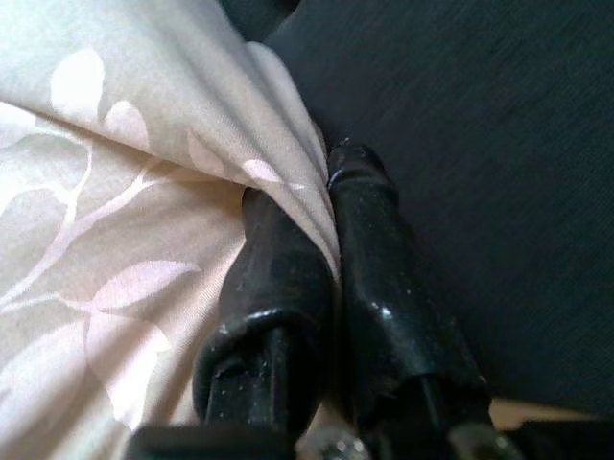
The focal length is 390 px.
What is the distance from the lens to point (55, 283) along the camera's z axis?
0.079m

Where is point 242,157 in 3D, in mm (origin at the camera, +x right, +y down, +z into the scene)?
(-11, -12, 67)

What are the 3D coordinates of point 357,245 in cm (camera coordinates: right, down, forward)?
(0.8, 0.3, 5.9)

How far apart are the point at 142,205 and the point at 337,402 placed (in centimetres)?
5.5

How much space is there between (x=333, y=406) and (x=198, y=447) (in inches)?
0.91

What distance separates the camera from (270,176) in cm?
6.4

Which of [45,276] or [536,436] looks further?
[45,276]

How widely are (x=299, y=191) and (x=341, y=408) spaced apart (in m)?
0.036

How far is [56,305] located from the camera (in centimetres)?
7.8

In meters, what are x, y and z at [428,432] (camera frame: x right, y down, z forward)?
(0.018, 0.031, 0.059)

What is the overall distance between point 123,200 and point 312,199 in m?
0.043

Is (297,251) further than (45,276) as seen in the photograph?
No

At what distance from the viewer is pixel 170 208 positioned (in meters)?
0.082

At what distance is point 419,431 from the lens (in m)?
0.059

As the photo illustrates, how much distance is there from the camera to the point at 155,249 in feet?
0.265

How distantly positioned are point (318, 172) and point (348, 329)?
29mm

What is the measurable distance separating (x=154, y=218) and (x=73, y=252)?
0.018 metres

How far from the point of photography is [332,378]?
0.197ft

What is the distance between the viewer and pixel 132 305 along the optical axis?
0.256ft

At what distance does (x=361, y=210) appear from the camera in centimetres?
6.3
